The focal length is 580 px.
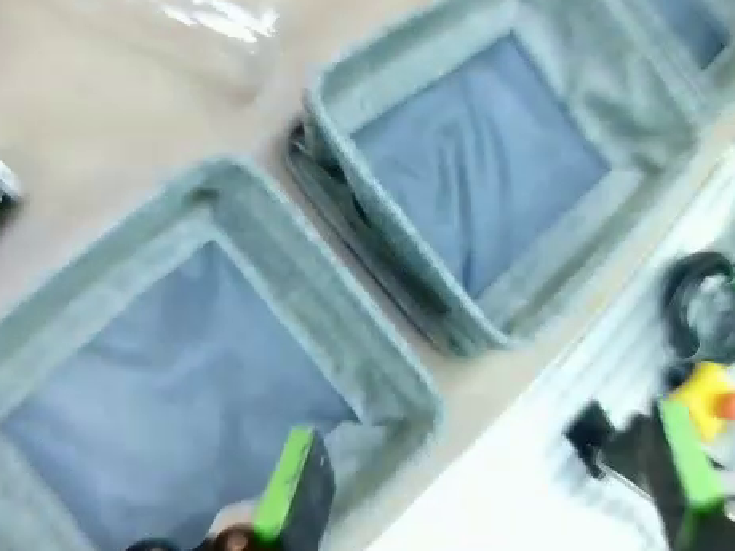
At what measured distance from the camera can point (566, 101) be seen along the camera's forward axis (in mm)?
496

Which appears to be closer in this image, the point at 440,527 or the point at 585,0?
the point at 585,0

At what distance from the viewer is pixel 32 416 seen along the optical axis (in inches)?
13.32

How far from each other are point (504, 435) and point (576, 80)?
36.9cm

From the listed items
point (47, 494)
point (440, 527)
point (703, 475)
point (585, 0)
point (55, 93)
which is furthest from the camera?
point (440, 527)

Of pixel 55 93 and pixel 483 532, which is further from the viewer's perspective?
pixel 483 532

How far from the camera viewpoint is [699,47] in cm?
57.3

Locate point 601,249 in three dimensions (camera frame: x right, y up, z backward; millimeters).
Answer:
(173, 19, -406)

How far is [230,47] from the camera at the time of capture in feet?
1.411

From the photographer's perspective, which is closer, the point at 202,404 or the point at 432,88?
the point at 202,404

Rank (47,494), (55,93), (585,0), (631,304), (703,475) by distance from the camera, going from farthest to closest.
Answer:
(631,304) > (585,0) > (55,93) > (47,494) > (703,475)

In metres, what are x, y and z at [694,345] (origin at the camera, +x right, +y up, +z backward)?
(0.417, -0.090, -0.657)

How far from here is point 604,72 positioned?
18.18 inches

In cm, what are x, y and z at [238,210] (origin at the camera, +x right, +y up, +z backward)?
(-8.4, 4.2, -36.9)

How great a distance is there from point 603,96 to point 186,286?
386mm

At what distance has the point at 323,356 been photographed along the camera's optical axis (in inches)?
15.77

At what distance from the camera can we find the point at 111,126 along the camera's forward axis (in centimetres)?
39.5

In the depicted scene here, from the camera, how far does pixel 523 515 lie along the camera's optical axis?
1.916ft

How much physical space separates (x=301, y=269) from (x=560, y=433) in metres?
0.403

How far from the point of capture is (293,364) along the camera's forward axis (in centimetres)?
39.9

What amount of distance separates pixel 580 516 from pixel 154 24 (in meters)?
0.665

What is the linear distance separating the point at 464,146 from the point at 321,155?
0.126m

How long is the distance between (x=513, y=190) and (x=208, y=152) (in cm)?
24.9
